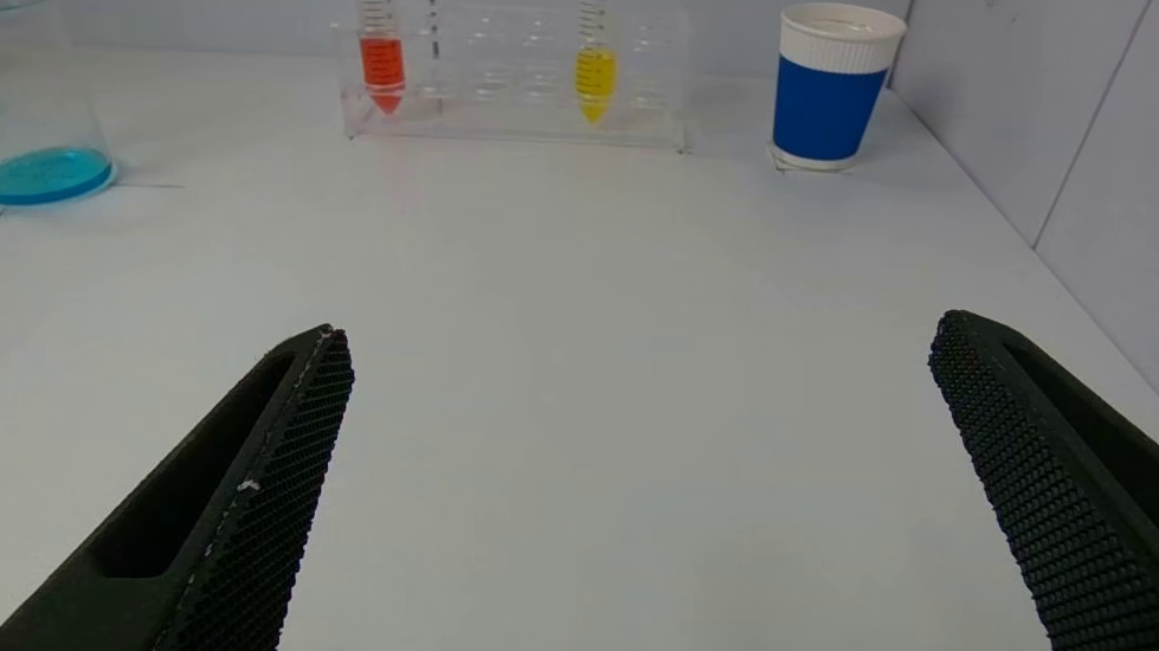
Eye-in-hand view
Set the gripper width for the cup at (842, 37): how wide is it? Measure in m. Answer: I'd estimate 0.063 m.
Depth reading at the cup at (842, 37)? Measure in m. Answer: I'd estimate 0.455 m.
How long is the cup at (842, 37) please? Measure in m. Answer: I'd say 0.108 m.
